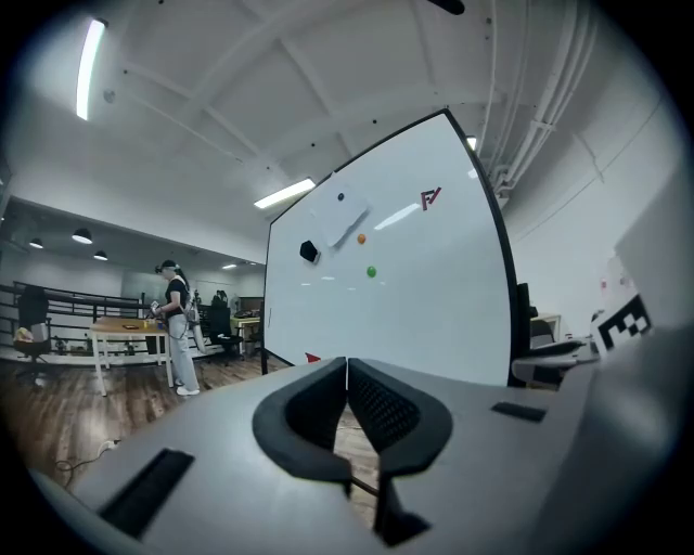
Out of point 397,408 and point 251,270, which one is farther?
point 251,270

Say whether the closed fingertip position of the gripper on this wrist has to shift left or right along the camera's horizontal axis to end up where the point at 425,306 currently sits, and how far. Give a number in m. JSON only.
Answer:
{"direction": "right", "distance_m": 0.184}

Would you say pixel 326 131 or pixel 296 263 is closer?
pixel 296 263

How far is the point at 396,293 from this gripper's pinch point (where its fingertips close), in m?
0.346

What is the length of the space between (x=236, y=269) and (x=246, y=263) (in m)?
0.328

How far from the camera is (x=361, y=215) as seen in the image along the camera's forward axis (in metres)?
0.545

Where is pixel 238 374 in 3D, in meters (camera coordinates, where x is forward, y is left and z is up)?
(2.191, 1.801, -1.598)

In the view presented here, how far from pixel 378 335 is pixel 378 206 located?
1.316 feet

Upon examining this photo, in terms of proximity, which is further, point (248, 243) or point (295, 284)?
point (248, 243)

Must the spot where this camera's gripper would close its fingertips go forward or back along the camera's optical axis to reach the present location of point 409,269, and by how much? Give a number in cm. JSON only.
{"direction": "forward", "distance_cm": 30.3}

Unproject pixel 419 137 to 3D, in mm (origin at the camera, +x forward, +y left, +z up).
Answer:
(412, -237, 464)

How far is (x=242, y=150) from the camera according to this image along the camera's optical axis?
220.9cm

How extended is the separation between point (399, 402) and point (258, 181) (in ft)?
13.569

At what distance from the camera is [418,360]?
36.6 centimetres

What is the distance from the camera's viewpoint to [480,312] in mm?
287

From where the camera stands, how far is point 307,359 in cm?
66.9

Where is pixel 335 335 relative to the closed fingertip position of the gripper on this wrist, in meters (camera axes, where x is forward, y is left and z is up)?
(0.457, 0.048, -0.152)

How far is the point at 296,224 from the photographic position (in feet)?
2.801

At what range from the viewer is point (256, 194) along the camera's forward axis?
3.398 meters

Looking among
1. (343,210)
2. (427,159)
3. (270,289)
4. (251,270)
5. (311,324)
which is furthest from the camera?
(251,270)

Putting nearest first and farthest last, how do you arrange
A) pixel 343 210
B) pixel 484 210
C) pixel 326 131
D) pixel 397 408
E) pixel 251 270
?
pixel 397 408 < pixel 484 210 < pixel 343 210 < pixel 326 131 < pixel 251 270

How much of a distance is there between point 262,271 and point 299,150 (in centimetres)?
353.9

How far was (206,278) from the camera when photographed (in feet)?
11.722

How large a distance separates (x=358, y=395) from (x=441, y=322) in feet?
1.082

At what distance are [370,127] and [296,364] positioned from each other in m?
3.153

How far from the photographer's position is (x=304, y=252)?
0.693m

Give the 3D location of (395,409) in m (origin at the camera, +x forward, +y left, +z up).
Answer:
(0.063, -0.023, -0.061)
